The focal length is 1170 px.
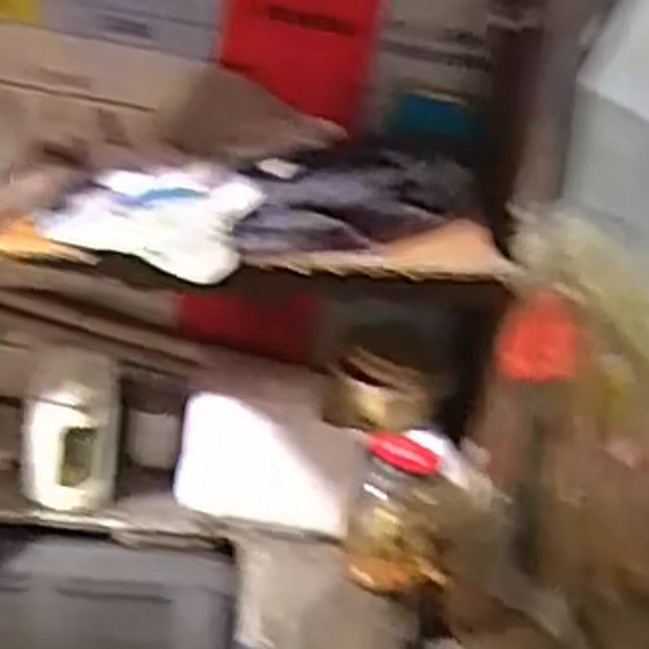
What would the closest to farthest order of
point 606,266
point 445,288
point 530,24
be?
point 606,266
point 445,288
point 530,24

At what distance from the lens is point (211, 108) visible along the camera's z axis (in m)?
1.13

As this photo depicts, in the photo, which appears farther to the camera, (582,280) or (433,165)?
(433,165)

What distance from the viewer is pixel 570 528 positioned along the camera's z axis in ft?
3.28

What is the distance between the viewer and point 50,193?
1019 mm

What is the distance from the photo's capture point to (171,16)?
1.12 metres

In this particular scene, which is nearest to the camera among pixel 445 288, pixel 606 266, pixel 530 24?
pixel 606 266

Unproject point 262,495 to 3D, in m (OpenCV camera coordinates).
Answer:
(-0.057, 0.158, 1.075)

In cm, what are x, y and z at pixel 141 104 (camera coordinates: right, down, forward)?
(-17.7, -21.2, 114.7)

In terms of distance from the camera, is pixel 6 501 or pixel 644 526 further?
pixel 6 501

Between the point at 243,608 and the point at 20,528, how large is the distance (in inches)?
9.71

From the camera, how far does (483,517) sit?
1.03 meters

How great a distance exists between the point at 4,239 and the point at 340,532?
0.40m

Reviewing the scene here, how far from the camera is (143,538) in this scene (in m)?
1.06

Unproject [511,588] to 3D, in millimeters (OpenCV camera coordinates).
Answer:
(166, 236, 1039)

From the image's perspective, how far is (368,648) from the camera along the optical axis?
102.9 centimetres

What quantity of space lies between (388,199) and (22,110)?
14.95 inches

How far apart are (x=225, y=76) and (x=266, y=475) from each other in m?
0.38

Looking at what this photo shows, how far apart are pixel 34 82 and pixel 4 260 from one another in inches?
10.70

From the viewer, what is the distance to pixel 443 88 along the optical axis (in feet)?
3.94

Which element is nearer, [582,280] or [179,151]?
[582,280]

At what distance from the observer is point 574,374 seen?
36.91 inches

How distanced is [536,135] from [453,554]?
374 mm
